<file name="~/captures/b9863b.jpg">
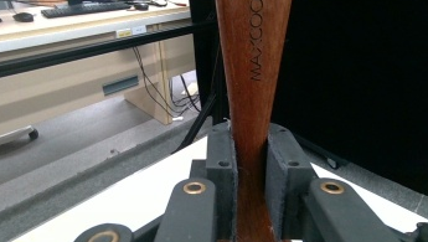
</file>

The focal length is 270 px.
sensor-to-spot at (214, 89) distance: 152 cm.
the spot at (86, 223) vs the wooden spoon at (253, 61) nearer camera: The wooden spoon at (253, 61).
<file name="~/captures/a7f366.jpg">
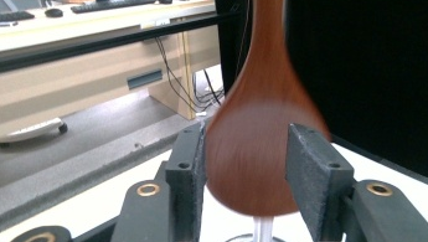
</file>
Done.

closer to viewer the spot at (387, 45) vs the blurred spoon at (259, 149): The blurred spoon at (259, 149).
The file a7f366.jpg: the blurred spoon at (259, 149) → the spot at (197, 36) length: 152 cm.
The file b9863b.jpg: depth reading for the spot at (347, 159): 140 cm.
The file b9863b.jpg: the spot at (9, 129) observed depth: 119 cm.
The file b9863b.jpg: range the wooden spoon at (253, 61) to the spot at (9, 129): 144 cm.
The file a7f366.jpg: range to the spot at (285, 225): 38 cm.
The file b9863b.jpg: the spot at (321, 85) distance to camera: 131 cm.
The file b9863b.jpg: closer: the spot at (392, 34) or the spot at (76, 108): The spot at (392, 34).
